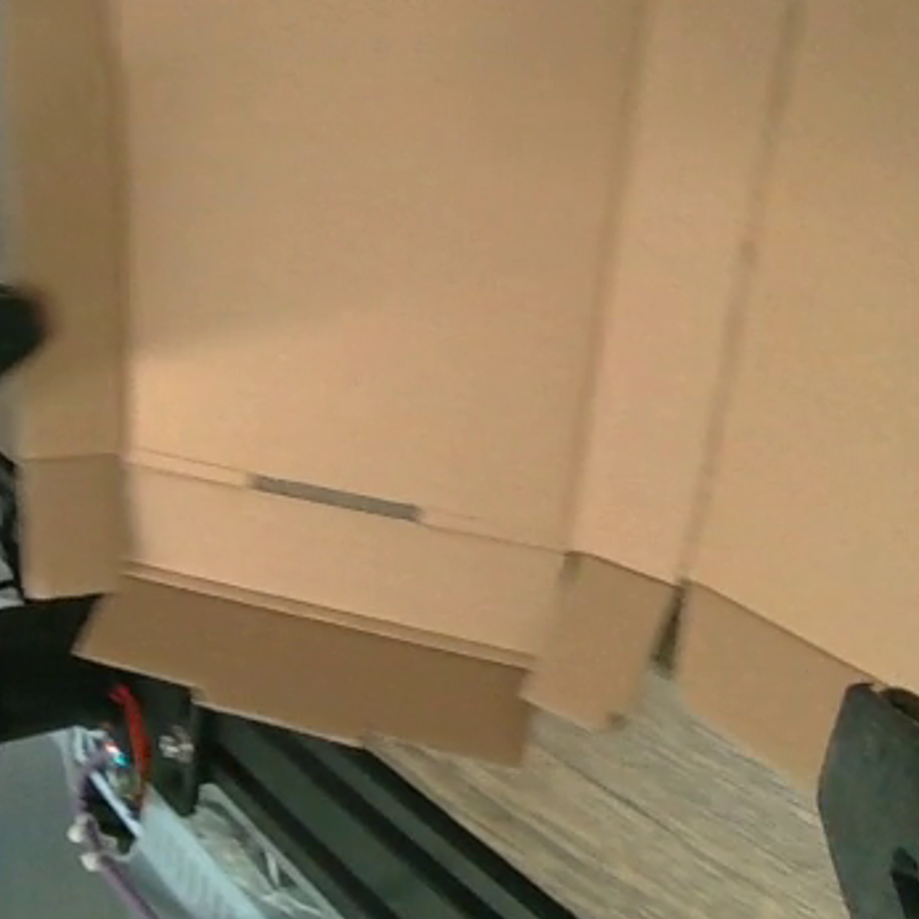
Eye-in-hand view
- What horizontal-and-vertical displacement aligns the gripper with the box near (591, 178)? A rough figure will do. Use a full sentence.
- The end effector points straight at the box near (591, 178) after shifting 5cm right and 1cm up.
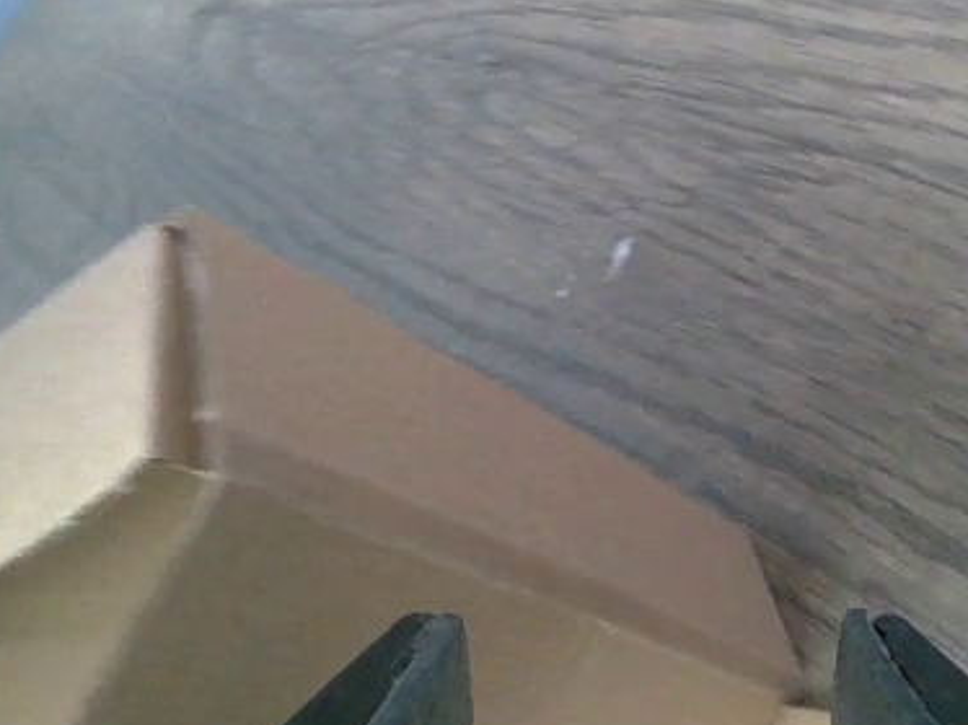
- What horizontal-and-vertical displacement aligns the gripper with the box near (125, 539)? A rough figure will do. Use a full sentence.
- The end effector points straight at the box near (125, 539) after shifting 5cm left and 1cm up.
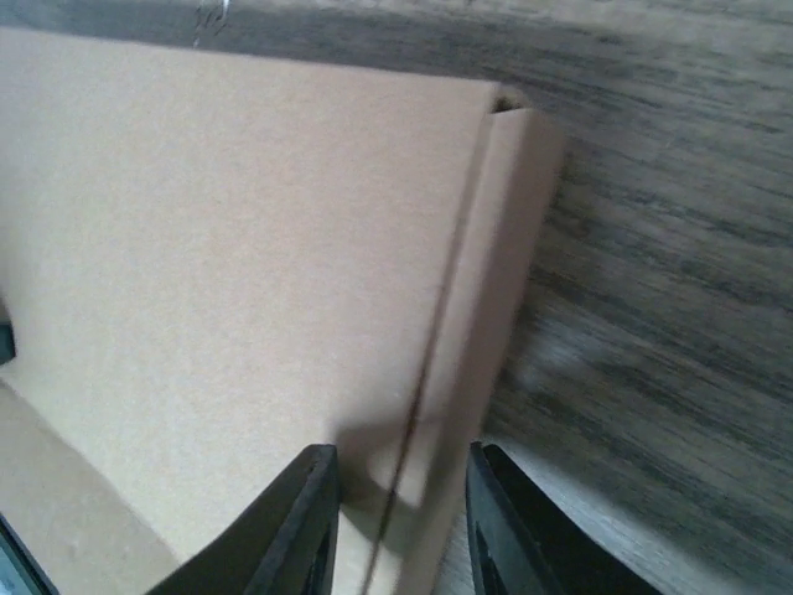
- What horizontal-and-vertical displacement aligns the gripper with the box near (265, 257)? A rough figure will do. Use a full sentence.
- The end effector points straight at the box after shifting 3cm left and 3cm up.
